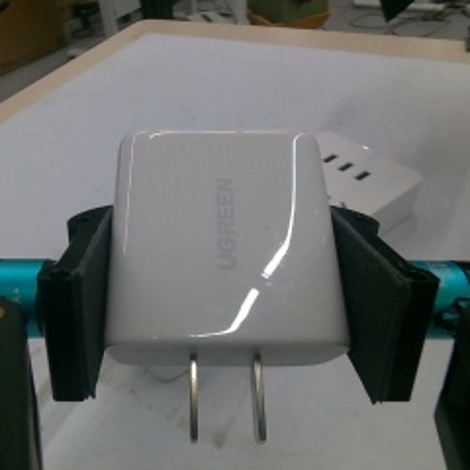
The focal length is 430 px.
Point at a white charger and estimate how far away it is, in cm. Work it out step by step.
Position in the image: (224, 284)
Opposite edges: (110, 285), (339, 285)
Size in pixels = 339 - 110 = 229 px
Real size ~ 4.2 cm
Distance from the camera = focal length * real size / size in pixels = 430 * 4.2 / 229 = 7.9 cm
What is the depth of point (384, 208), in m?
0.265
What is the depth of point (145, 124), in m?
0.432
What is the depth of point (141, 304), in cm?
7.5
